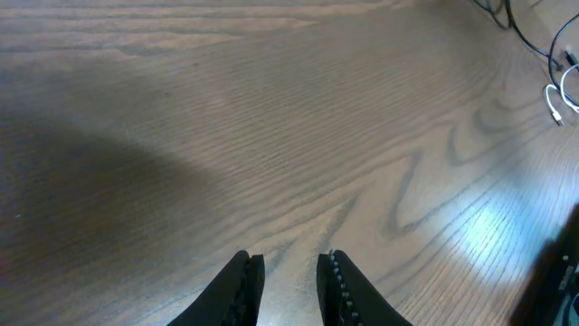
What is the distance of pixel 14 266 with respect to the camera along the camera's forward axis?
0.509ft

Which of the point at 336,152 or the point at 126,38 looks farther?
the point at 336,152

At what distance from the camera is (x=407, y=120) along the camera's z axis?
1.103 ft

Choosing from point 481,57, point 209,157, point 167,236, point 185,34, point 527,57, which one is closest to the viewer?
point 167,236

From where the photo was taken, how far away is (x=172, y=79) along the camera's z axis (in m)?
0.230

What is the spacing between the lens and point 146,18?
0.786 ft

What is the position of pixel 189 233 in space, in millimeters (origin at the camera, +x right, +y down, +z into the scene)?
(-69, 47, 197)

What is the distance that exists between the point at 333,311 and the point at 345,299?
18 millimetres

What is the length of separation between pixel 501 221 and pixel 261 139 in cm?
30.7

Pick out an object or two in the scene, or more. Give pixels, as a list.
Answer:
- white cable (552, 104)

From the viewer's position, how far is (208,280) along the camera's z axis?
0.632 ft

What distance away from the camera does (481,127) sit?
40.0cm

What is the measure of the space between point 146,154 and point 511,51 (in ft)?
2.086

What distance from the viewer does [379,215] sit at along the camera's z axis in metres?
0.271

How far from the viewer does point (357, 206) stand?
0.264 metres

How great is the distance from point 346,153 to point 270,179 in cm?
8.5

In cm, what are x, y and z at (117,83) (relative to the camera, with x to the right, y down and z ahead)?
(-12.6, -5.8, 21.1)

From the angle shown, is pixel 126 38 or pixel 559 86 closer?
pixel 126 38
